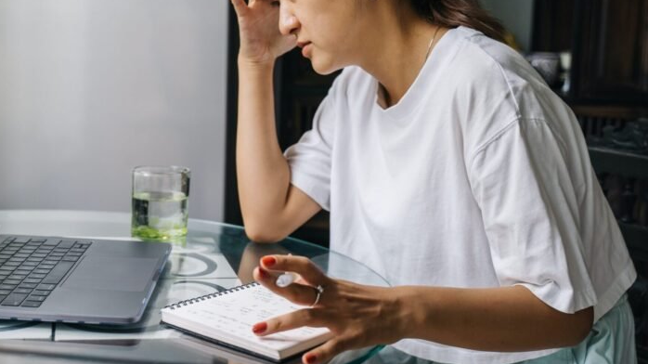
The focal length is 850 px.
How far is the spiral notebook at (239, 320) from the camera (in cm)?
85.4
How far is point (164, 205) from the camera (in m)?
1.271
